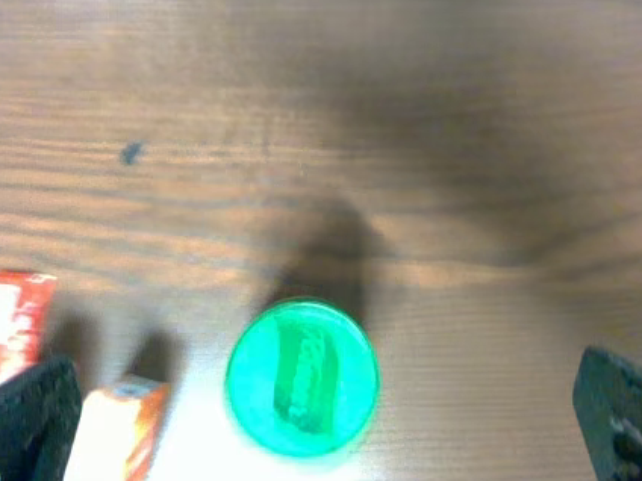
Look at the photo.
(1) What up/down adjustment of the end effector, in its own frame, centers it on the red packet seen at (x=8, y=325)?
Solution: 3.9 inches down.
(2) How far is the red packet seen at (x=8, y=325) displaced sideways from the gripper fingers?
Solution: 6.9 inches to the left.
